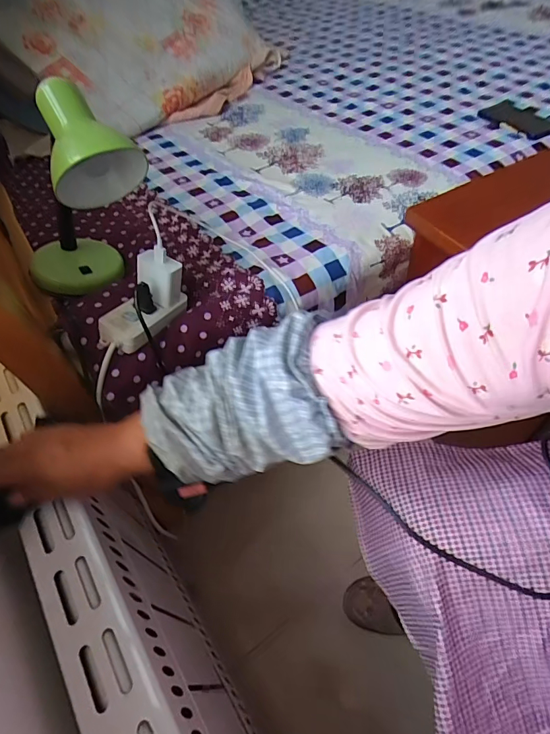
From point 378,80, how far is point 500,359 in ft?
3.873

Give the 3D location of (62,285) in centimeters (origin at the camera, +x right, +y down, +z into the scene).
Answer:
(-31.5, -12.1, 61.5)

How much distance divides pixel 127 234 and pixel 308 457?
56.7 cm

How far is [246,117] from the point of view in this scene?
0.979m

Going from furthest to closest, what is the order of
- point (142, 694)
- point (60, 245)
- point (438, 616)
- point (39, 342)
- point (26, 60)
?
point (26, 60) → point (60, 245) → point (39, 342) → point (438, 616) → point (142, 694)

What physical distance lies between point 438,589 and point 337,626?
3.878 ft

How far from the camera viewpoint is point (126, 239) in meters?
0.709

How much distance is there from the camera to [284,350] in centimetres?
31.6

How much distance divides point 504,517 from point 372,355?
0.235m

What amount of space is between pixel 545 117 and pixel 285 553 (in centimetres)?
136.4

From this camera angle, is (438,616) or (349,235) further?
(349,235)

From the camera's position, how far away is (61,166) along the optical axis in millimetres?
458

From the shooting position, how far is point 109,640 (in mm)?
335

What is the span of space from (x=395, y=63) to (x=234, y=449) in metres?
1.337

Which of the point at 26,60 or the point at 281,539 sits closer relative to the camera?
the point at 26,60

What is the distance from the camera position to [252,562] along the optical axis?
4.446 ft

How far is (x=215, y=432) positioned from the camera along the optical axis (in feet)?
1.088

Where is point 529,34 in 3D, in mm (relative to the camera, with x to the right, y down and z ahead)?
(774, -1011, 1263)

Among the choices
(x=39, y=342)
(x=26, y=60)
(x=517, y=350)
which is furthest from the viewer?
(x=26, y=60)

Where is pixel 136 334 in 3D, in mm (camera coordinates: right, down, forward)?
(-169, -39, 506)

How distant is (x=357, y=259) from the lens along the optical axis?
658 millimetres

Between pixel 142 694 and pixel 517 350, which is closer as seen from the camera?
pixel 517 350

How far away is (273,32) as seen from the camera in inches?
47.87
